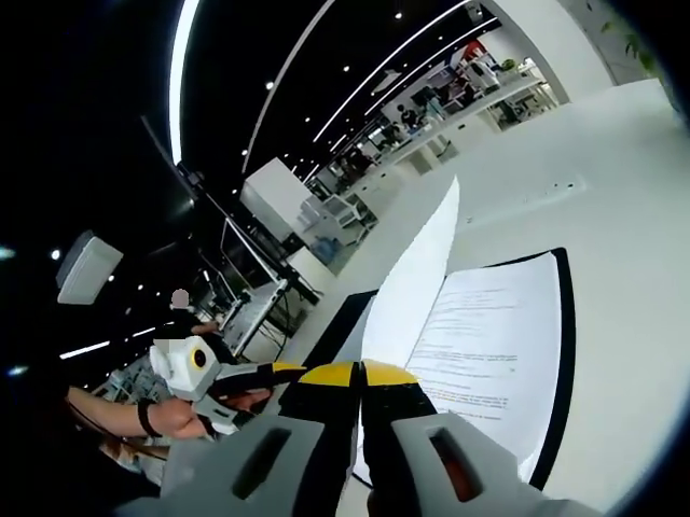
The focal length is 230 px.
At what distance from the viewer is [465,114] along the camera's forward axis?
1.760m

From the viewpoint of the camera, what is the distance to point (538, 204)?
0.916ft

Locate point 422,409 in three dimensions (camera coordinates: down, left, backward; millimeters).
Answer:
(52, -24, -66)

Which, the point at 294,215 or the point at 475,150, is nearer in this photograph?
the point at 475,150

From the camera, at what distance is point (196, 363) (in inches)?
7.96

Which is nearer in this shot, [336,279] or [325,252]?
[336,279]

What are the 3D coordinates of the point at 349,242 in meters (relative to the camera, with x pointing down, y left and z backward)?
(-0.349, 0.074, -3.904)

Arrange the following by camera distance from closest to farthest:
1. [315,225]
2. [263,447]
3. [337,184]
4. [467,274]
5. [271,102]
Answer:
[263,447] < [467,274] < [271,102] < [315,225] < [337,184]

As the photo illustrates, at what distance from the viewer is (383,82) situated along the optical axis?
14.788 feet

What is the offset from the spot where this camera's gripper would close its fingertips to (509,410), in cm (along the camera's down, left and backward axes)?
(6.1, -12.5, 0.0)

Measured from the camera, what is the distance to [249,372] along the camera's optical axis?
25.4cm

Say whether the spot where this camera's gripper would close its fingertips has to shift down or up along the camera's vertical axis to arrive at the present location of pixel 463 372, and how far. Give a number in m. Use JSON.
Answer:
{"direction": "down", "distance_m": 0.049}

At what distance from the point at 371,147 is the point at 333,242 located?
2.617 metres

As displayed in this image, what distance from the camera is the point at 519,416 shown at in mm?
115

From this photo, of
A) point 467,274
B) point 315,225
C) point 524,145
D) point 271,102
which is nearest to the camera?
point 467,274

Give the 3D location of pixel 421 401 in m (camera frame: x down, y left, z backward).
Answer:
(0.051, -0.025, -0.071)

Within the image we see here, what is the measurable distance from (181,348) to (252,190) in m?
4.694

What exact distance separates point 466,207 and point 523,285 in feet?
0.998

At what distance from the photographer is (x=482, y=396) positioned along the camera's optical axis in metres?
0.157

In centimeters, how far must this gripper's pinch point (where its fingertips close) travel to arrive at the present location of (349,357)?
26.5

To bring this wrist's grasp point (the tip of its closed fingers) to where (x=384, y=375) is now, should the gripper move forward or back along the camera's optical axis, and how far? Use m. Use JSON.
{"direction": "back", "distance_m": 0.036}

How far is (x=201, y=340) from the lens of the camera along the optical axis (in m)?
0.223

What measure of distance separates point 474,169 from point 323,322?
0.628 metres

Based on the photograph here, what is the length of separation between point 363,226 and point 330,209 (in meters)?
0.605

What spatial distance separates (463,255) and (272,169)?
5.051 m

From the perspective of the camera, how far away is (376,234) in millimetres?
820

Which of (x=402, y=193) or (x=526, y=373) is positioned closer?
(x=526, y=373)
